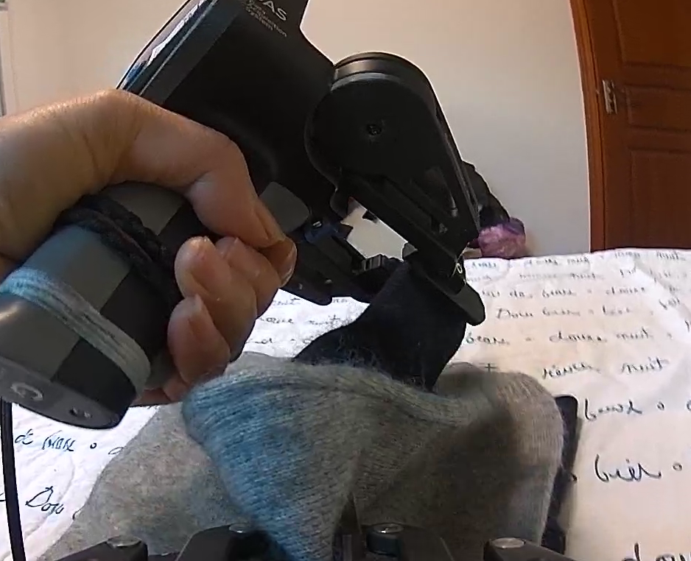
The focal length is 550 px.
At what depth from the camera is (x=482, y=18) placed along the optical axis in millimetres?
2240

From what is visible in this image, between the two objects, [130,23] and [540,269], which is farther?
[130,23]

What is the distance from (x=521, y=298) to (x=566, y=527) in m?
0.363

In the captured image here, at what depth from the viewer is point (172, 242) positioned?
0.157 m

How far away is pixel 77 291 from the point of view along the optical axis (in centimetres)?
13.0

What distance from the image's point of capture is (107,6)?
2590 mm

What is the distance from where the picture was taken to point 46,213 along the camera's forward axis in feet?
0.461

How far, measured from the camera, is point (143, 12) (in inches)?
100.90

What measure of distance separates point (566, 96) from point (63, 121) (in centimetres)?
248.1

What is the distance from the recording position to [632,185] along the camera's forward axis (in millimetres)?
2227

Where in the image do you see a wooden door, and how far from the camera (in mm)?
(667,63), 2064 mm

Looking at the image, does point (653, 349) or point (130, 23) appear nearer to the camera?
point (653, 349)

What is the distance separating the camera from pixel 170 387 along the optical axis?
6.09 inches

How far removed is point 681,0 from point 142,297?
9.153 ft

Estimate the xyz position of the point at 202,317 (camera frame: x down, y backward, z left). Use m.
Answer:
(0.010, -0.150, 0.040)

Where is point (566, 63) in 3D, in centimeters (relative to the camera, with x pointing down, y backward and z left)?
(-100.1, -220.4, -98.4)

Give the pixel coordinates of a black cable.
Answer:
[10,468]

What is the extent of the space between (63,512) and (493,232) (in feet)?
6.751

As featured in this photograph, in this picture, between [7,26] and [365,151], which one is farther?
[7,26]
